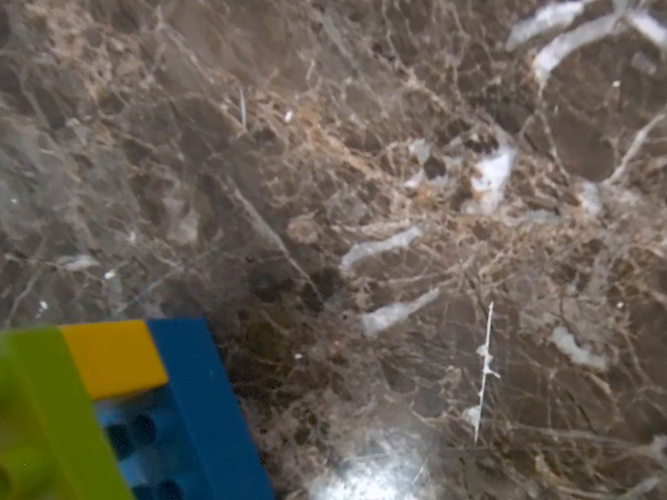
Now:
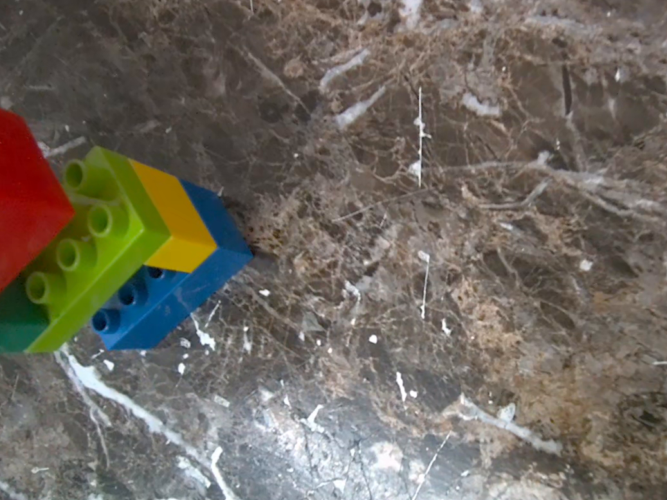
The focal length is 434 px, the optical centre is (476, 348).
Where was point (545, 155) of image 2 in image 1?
[663, 441]
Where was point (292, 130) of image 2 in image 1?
[296, 319]
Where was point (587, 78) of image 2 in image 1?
out of view
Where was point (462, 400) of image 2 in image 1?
out of view
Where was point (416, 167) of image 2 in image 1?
[473, 414]
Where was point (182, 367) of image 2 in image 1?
out of view
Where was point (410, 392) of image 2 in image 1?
out of view
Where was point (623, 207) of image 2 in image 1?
out of view
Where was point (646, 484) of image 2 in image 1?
out of view
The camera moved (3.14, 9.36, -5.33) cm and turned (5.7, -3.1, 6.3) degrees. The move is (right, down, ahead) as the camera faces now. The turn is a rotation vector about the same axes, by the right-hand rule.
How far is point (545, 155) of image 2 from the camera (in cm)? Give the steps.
Match in image 1: (663, 441)
Lens distortion: small, but non-square pixels can throw off triangulation
Estimated depth ~ 15.9 cm
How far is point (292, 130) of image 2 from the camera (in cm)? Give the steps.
Match in image 1: (296, 319)
Lens distortion: small, but non-square pixels can throw off triangulation
Estimated depth ~ 17.8 cm
